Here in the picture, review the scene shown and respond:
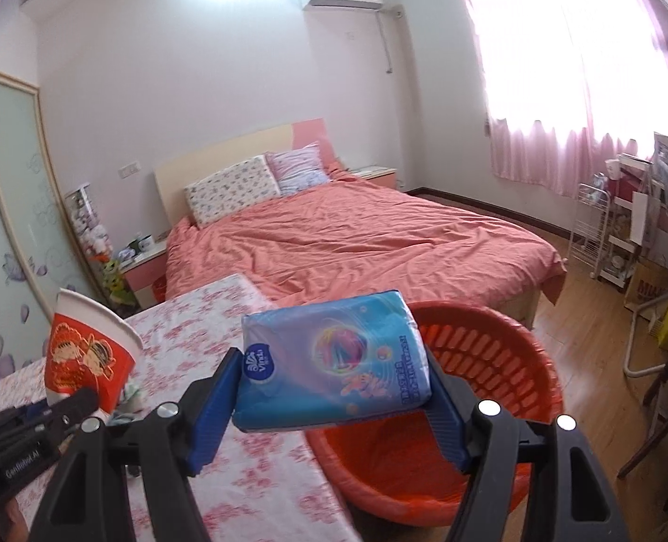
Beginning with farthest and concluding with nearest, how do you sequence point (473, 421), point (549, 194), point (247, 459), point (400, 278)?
1. point (549, 194)
2. point (400, 278)
3. point (247, 459)
4. point (473, 421)

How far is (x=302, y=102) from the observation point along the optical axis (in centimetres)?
223.1

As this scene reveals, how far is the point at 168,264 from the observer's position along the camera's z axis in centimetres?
150.8

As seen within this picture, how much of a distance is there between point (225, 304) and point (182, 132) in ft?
6.852

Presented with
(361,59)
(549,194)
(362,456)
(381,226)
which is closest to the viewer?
(362,456)

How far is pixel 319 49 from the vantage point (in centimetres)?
209.1

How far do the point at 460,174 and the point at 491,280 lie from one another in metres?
2.199

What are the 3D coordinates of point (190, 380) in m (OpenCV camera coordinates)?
(-0.180, 0.137, 0.313)

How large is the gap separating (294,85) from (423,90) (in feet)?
4.430

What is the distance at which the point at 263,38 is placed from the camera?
1.841 meters

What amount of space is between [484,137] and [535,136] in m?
0.567

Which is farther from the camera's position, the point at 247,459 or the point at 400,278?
the point at 400,278

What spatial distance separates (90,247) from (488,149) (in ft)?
11.236

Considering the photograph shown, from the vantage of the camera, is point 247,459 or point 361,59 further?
point 361,59

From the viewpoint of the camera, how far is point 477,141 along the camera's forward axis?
2.240m

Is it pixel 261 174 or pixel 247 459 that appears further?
pixel 261 174

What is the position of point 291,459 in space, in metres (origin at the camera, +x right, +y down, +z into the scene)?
(-0.036, 0.164, 0.211)

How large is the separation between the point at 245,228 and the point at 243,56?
1578mm

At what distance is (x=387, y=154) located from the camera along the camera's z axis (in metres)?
2.814

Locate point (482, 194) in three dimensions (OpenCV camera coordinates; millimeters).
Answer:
(1426, -747, 2457)

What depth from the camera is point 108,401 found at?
0.454ft

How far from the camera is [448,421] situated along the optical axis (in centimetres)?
7.2

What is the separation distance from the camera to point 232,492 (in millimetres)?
183
